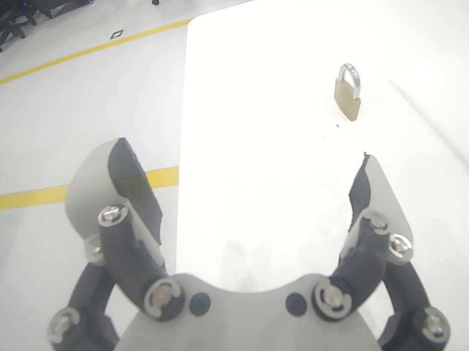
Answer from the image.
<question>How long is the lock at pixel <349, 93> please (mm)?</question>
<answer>close to 64 millimeters</answer>
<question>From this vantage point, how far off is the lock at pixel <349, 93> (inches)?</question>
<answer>10.2 inches or so.</answer>
